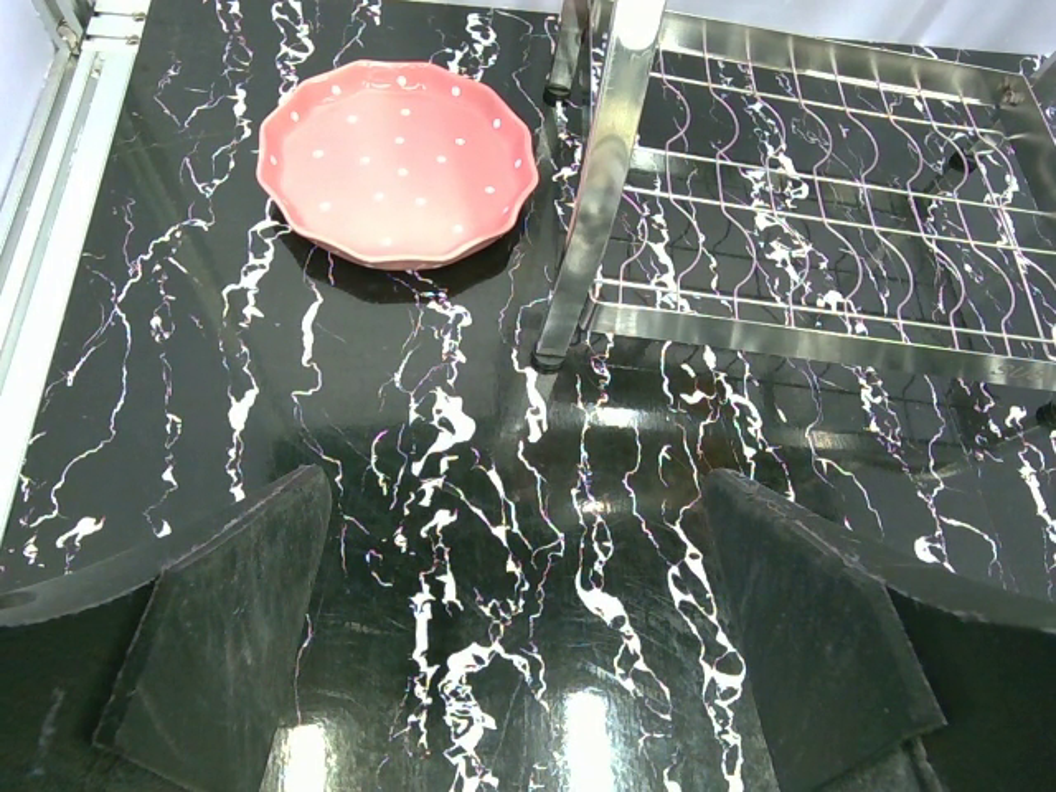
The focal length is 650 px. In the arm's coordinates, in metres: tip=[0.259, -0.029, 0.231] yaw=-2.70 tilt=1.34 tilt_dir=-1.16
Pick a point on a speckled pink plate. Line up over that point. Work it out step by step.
Speckled pink plate: pixel (393, 164)
Spot straight below the gripper: (470, 626)
Offset right in the image: about -0.075 m
Offset up in the image: about 0.318 m
Image right, in the arm's axes = (cos(yaw), sin(yaw)) = (cos(-2.70), sin(-2.70)) = (-0.904, -0.427)
Image up, in the arm's axes = (-sin(yaw), cos(yaw)) = (0.427, -0.904)
Move = offset right * image right + offset up * image up = -0.075 * (-0.904, -0.427) + 0.318 * (0.427, -0.904) = (0.204, -0.255) m
Goal = tip + move = (0.259, -0.029) + (0.204, -0.255) = (0.463, -0.284) m
Distance to move = sqrt(0.204^2 + (-0.255)^2) = 0.327 m
Already lined up (within 0.02 m)? 0.327 >= 0.02, so no
